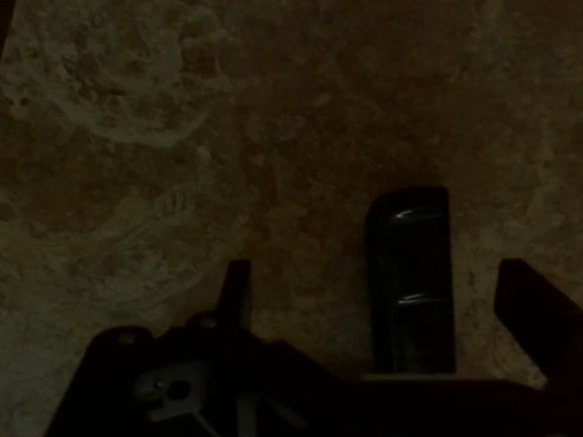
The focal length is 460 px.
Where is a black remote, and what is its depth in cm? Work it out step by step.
Location: (408, 247)
Edges: (368, 283), (451, 279)
Size in the image = √((451 − 368)² + (283 − 279)²) = 83 px
True size ≈ 4.4 cm
Distance = focal length × true size ÷ size in the image = 460 × 4.4 ÷ 83 = 24.4 cm
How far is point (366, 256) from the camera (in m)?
0.274
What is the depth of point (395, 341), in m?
0.252
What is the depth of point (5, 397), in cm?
31.6
